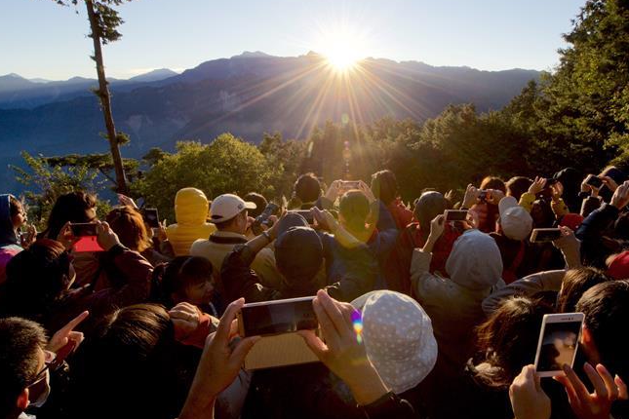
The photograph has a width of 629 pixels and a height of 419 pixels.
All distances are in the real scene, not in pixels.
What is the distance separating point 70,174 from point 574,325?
90.5 feet

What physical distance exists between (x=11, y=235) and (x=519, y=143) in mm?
35103

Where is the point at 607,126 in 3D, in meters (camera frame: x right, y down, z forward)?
(18.57, -5.28, 22.40)

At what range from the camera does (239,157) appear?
147 feet

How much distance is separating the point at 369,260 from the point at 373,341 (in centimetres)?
174

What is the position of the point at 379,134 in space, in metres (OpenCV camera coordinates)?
(12.74, -14.35, 72.20)

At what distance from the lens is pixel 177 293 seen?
9.61 ft

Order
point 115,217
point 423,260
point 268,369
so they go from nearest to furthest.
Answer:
point 268,369 → point 423,260 → point 115,217

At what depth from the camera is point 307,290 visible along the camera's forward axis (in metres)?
3.13

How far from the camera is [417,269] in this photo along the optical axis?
12.0 ft

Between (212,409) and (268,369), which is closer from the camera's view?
(212,409)

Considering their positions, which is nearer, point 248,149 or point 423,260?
point 423,260

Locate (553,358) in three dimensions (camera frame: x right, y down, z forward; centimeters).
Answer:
(109, 68, 165)

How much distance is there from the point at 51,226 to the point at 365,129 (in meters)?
74.1

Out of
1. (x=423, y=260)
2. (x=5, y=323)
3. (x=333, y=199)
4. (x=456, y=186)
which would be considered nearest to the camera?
(x=5, y=323)

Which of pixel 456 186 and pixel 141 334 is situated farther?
pixel 456 186

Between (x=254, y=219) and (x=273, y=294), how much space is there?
114 inches

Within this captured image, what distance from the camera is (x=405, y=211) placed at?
5402 mm

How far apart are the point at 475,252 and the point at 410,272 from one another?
107 cm

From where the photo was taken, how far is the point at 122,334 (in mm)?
1808

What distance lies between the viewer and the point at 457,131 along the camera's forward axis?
38.2 meters

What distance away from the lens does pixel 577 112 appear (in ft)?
87.0

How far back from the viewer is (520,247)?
3880 mm
